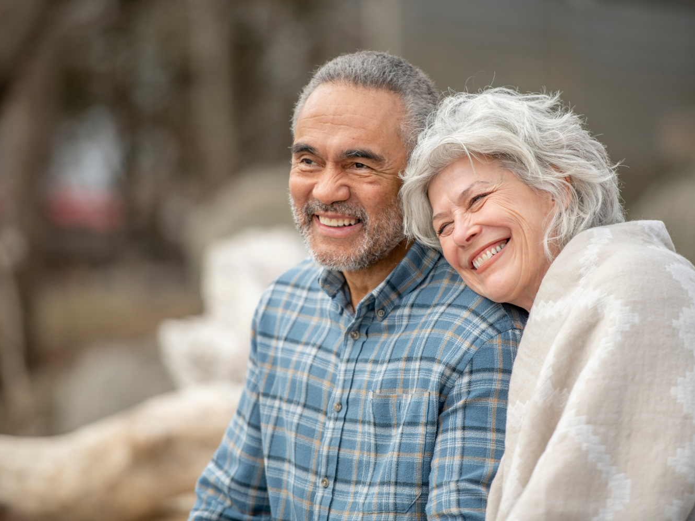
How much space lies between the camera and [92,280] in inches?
397

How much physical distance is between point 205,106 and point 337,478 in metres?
7.98

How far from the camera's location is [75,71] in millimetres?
9373

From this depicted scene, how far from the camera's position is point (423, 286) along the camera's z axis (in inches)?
69.0

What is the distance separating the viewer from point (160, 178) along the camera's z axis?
1042 cm

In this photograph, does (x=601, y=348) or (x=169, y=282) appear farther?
(x=169, y=282)

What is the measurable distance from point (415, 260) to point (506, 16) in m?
5.95

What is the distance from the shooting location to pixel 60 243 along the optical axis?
34.9 ft

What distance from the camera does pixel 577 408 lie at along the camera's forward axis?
119 cm

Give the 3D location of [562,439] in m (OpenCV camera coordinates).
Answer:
(0.38, 0.32, 1.19)

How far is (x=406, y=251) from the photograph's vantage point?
1860 millimetres

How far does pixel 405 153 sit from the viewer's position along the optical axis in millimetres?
1731

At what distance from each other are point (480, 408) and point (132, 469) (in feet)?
6.83

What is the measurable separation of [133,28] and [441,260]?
8801mm

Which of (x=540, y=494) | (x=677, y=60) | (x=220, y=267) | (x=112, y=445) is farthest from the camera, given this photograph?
(x=677, y=60)

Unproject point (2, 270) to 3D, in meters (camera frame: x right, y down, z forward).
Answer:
(-3.00, 0.08, 5.87)

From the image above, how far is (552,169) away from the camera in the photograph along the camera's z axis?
152 cm

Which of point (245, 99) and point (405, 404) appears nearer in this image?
point (405, 404)

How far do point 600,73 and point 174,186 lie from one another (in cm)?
644

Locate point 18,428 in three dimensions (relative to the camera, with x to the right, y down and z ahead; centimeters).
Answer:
(-284, 145, 583)

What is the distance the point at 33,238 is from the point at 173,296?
10.3ft

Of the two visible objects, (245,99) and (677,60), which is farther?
(245,99)

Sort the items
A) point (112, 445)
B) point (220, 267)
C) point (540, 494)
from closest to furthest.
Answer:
1. point (540, 494)
2. point (112, 445)
3. point (220, 267)
